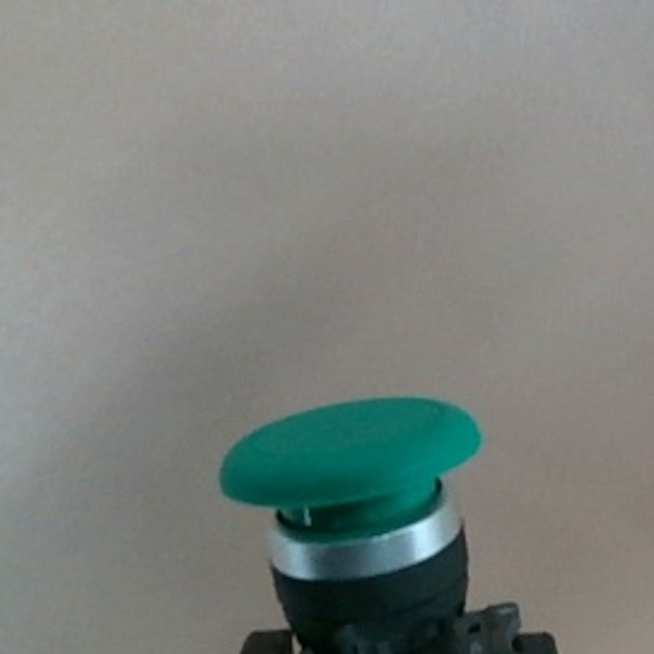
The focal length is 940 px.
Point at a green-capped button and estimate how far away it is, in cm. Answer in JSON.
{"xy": [346, 469], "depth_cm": 13.2}
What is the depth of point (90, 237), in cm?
37.3
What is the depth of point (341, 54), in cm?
35.8
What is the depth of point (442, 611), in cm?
13.8
